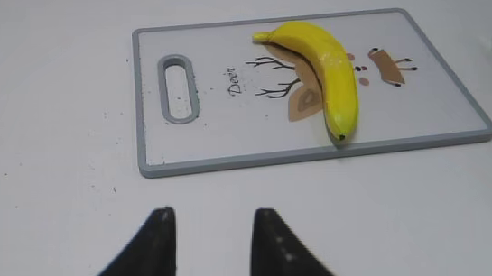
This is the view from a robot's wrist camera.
end effector to the white cutting board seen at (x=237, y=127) axial (centimetres) = 31.3
the plastic banana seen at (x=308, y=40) lateral side relative to the gripper = right
forward reach from the jaw tips to the plastic banana (centimetres) = 39.0
the white cutting board sideways distance from gripper (centimetres) = right 2.8
